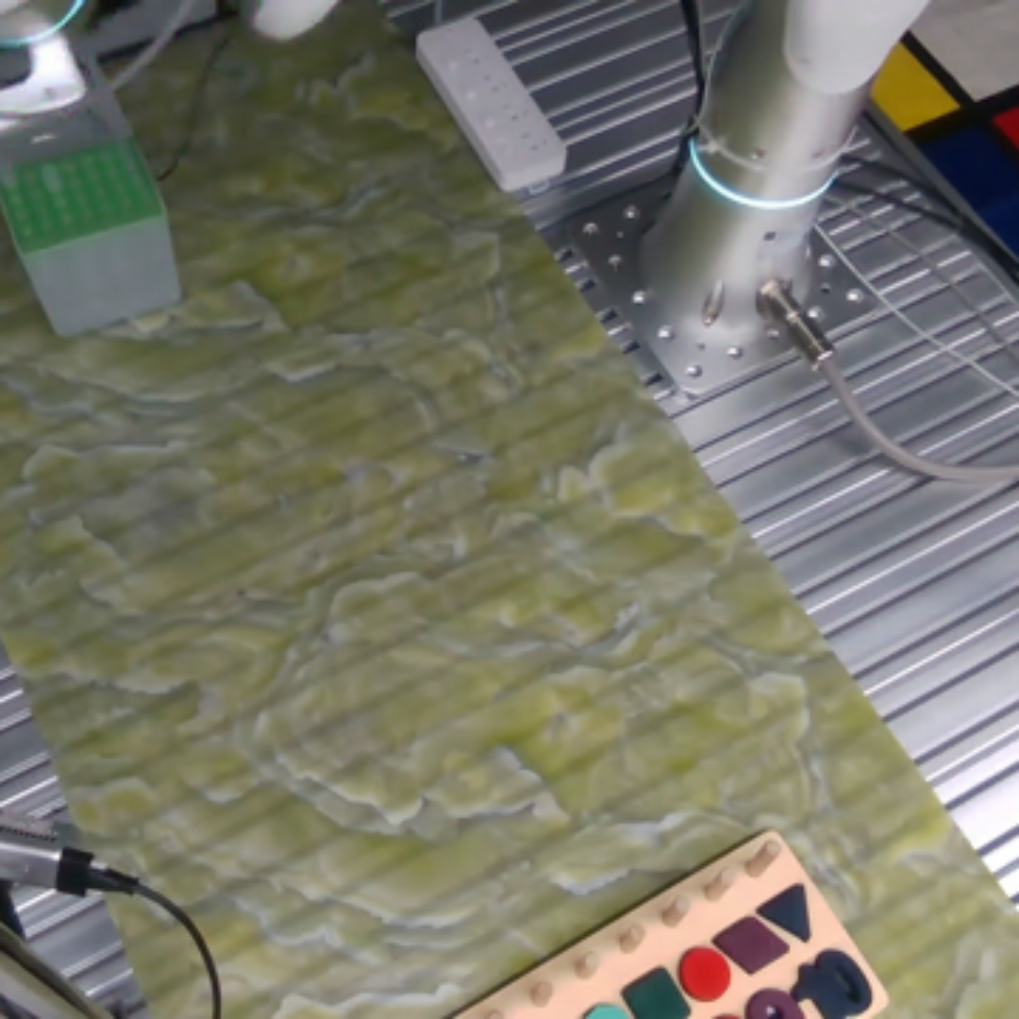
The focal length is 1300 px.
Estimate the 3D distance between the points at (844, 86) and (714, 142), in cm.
11.8
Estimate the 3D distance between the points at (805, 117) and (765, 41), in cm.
7.1
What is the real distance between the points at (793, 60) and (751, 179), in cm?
12.8
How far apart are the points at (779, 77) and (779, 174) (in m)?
0.097
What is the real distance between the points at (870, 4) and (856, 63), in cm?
6.0
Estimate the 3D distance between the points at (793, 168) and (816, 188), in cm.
5.1
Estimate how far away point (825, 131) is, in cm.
100.8
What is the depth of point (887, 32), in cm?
92.8
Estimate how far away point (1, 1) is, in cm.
61.4
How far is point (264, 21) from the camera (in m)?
0.690
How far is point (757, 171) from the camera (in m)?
1.046
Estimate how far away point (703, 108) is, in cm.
106.1
